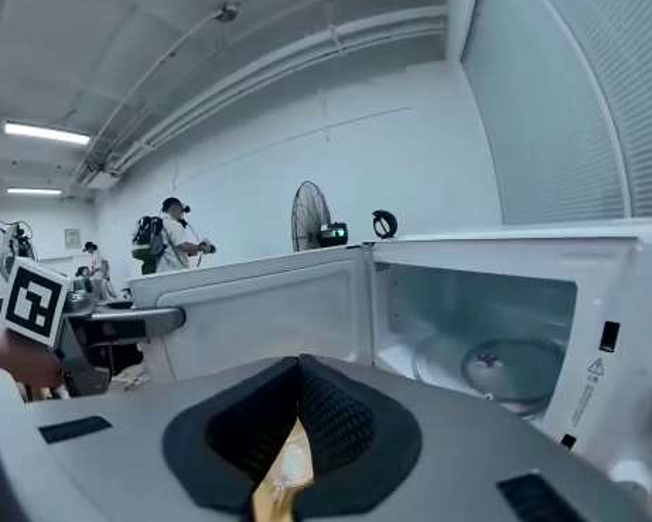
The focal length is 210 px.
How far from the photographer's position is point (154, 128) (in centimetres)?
199.1

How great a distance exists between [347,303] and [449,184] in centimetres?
175.2

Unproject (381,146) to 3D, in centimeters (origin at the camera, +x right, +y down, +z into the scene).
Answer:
(52.5, -103.9, 180.0)

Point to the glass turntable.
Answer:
(494,364)

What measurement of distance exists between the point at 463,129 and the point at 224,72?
271.2cm

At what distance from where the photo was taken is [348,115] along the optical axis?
6.115 ft

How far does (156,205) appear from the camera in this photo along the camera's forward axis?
2.78 meters

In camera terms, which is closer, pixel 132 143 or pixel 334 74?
pixel 334 74

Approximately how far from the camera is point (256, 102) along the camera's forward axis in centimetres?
214.2

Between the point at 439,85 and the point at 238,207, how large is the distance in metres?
2.49

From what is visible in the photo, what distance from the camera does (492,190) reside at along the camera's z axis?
1.46 m

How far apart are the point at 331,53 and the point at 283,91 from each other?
0.80 m

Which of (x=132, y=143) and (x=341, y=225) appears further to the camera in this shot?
(x=132, y=143)

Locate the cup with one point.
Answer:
(287, 464)

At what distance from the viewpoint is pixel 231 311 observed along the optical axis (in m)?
0.27

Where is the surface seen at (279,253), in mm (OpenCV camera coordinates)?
(-504, -75, 2271)

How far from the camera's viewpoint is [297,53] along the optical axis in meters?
1.45

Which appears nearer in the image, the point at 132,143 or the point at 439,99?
the point at 439,99

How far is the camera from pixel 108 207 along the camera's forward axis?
3.40 m
